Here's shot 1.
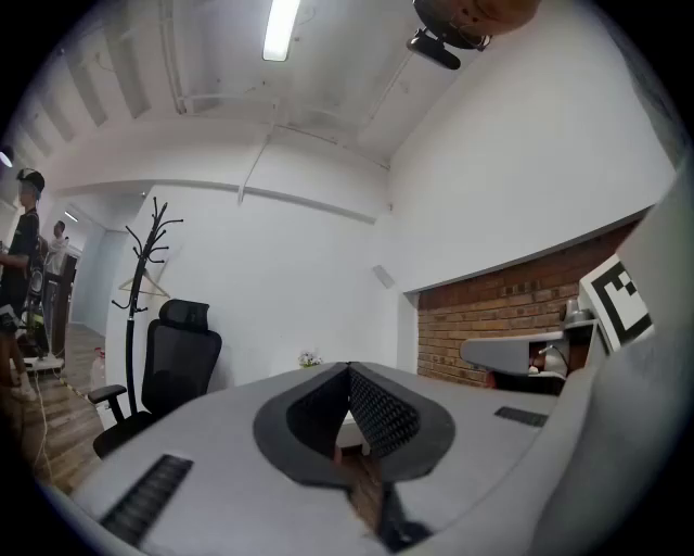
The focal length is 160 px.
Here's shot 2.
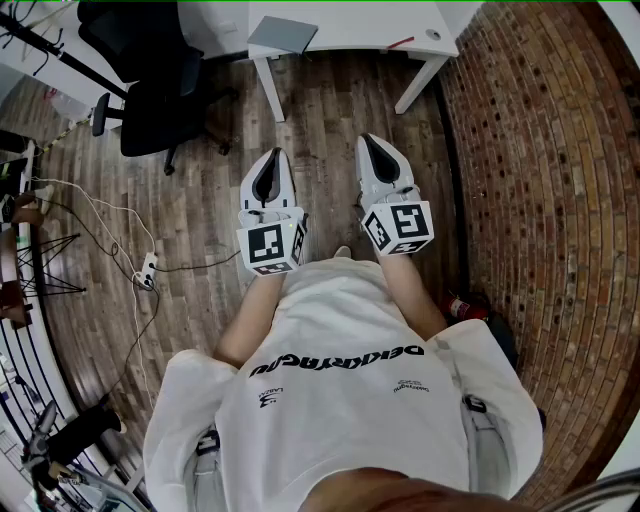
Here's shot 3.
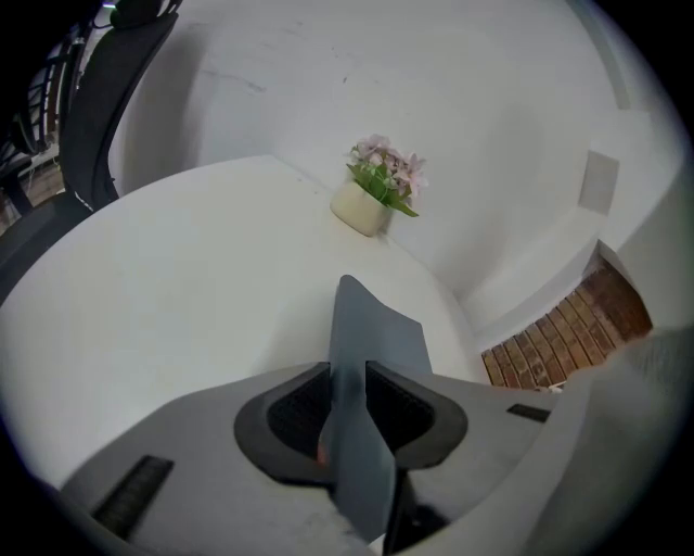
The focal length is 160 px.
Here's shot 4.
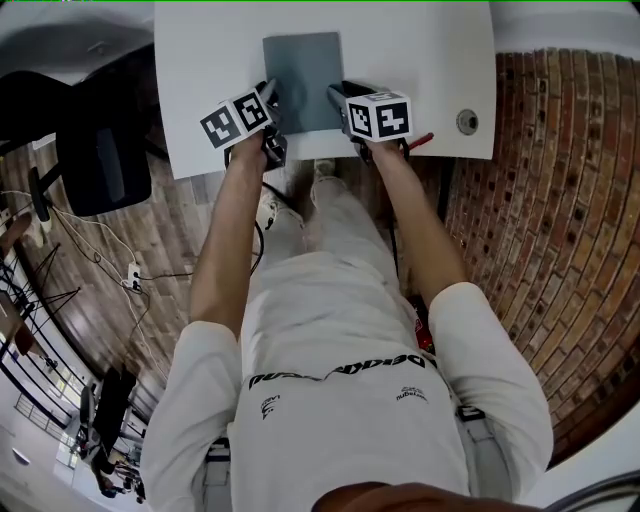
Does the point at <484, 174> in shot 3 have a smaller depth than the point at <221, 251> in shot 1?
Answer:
yes
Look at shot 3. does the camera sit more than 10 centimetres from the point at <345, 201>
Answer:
yes
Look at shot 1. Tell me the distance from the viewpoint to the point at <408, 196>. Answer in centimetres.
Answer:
153
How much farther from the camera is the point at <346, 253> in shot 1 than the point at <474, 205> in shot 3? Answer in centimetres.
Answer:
109
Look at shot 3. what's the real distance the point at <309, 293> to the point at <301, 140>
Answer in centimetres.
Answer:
42
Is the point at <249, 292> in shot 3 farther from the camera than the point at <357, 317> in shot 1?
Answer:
no
